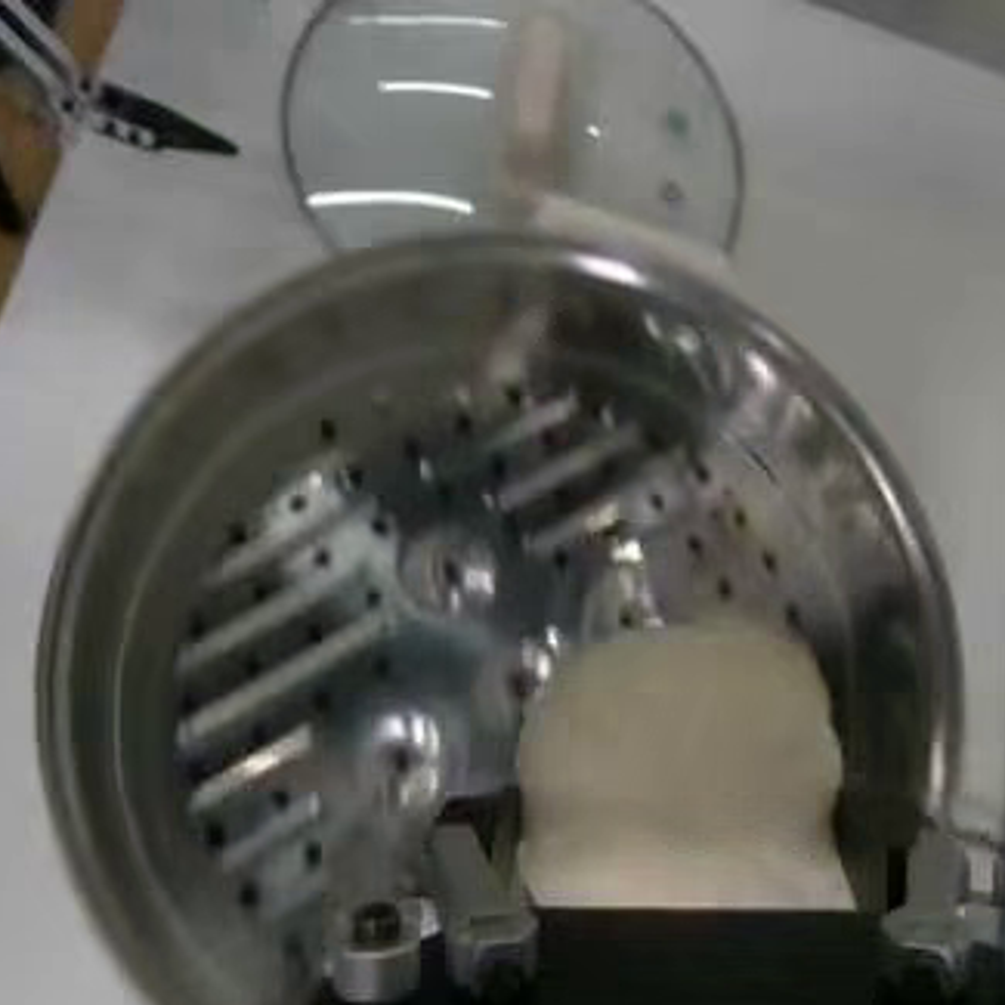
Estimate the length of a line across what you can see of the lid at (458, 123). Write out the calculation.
Actual span ~ 27.5 cm
Edges: (285, 122), (731, 125)
Span in pixels = sqrt((731 - 285)**2 + (125 - 122)**2) = 446 px
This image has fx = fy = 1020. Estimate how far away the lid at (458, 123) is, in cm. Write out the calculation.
Distance = focal length * actual span / span in pixels = 1020 * 27.5 / 446 = 62.9 cm
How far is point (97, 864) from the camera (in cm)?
28.3
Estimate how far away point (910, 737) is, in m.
0.356
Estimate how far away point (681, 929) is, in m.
0.162
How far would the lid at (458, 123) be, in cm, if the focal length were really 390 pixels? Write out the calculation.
Distance = focal length * actual span / span in pixels = 390 * 27.5 / 446 = 24.0 cm
